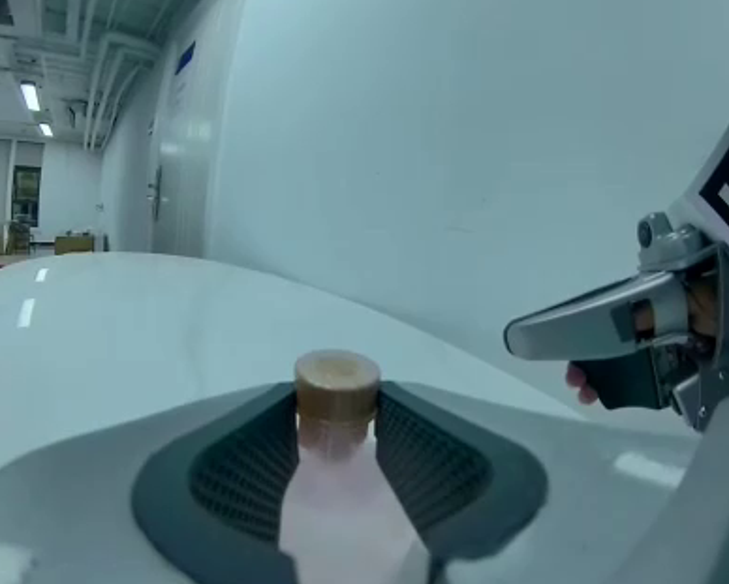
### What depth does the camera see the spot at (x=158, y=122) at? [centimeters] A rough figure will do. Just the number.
126

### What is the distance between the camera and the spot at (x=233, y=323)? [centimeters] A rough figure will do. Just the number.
38

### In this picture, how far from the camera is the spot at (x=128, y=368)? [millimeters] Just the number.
228

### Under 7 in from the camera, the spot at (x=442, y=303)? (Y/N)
N

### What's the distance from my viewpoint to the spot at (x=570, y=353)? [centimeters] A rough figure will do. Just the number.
14

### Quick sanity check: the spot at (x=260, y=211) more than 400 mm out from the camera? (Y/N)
Y

